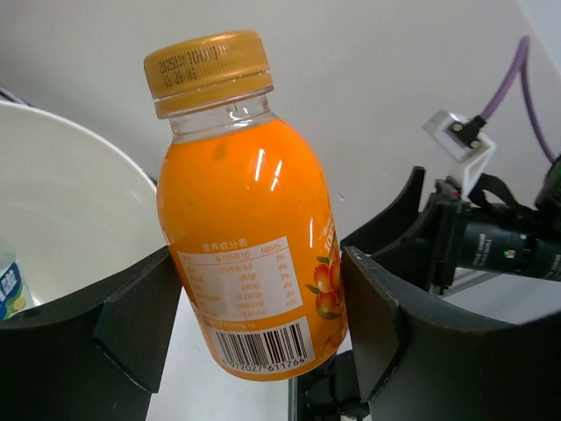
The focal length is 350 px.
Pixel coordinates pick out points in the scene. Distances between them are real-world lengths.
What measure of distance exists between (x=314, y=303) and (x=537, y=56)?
0.556 meters

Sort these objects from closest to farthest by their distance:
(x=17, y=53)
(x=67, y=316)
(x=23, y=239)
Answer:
(x=67, y=316) < (x=23, y=239) < (x=17, y=53)

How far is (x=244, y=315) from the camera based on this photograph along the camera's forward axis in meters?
0.113

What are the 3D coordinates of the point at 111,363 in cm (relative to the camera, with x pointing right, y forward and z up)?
(-4.0, 8.5, -3.7)

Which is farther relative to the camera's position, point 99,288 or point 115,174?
point 115,174

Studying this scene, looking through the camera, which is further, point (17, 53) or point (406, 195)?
point (17, 53)

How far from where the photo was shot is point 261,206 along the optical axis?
0.100m

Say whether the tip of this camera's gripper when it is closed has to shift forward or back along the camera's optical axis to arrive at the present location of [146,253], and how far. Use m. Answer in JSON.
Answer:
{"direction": "forward", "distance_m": 0.133}

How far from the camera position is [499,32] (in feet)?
1.487

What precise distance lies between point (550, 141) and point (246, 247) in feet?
2.157

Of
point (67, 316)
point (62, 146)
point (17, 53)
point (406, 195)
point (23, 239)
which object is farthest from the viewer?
point (17, 53)

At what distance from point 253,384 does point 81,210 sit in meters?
0.380

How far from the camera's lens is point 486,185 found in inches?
11.11

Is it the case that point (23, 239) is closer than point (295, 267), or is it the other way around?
point (295, 267)

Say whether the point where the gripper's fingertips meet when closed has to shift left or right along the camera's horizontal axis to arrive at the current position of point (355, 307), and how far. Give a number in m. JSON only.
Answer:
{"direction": "right", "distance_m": 0.034}

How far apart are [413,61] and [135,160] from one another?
1.645 ft

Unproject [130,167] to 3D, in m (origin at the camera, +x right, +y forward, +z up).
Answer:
(-0.115, 0.275, 0.037)

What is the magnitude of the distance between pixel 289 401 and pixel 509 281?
518 mm

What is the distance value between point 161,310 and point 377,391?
74mm

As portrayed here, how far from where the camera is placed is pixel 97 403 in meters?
0.079

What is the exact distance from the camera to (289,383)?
580 millimetres

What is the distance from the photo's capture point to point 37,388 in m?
0.061

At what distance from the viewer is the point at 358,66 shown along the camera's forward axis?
50.0 cm

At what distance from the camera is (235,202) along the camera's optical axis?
99 millimetres

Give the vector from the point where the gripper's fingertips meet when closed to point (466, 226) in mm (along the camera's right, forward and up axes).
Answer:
(155, 116, 7)

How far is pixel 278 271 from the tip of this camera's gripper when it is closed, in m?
0.042

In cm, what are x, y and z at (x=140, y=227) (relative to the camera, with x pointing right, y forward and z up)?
(-10.9, 28.2, -1.1)
